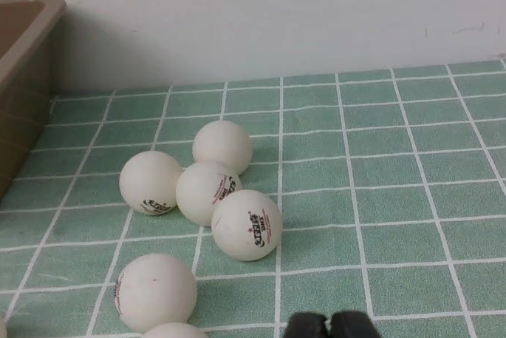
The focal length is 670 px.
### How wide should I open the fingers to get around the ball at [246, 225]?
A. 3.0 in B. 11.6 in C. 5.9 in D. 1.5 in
D

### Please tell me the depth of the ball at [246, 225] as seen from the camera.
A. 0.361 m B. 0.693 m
A

